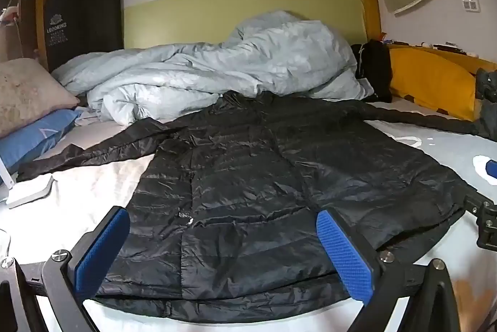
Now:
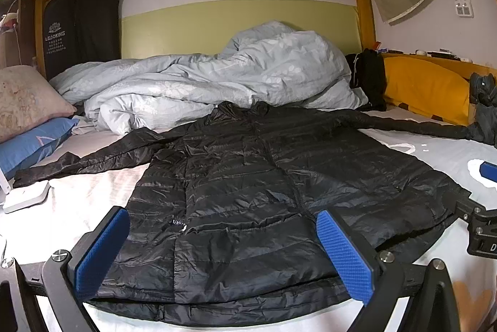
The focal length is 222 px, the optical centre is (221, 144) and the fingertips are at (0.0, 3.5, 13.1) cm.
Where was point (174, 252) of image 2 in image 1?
[181, 247]
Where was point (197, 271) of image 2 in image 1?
[205, 266]
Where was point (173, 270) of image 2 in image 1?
[180, 265]
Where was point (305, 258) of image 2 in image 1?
[314, 253]
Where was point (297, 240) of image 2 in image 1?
[305, 234]
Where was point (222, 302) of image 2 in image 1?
[230, 298]
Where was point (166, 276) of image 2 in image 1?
[173, 272]
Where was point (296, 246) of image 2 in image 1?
[304, 241]
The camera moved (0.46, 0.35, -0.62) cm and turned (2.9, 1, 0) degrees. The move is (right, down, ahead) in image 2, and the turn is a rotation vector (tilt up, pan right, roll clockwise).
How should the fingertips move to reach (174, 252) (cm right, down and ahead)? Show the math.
In image 1: (181, 247)
Lens distortion: too large to triangulate
Estimated depth: about 21.7 cm
Right of the camera: about -5.1 cm
Down from the camera: about 11.8 cm
Offset = (right, down, depth) - fingertips = (-5.1, 11.8, 21.7) - (0.0, 3.5, 13.1) = (-5.1, 8.3, 8.6) cm
If I closed now, would that point be between the fingertips? no
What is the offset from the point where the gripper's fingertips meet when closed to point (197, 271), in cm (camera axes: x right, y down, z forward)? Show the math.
In image 1: (205, 266)
Lens distortion: too large to triangulate
Estimated depth: about 19.2 cm
Right of the camera: about -2.4 cm
Down from the camera: about 12.5 cm
Offset = (right, down, depth) - fingertips = (-2.4, 12.5, 19.2) - (0.0, 3.5, 13.1) = (-2.4, 9.0, 6.1) cm
If I closed now, would that point be between the fingertips? no
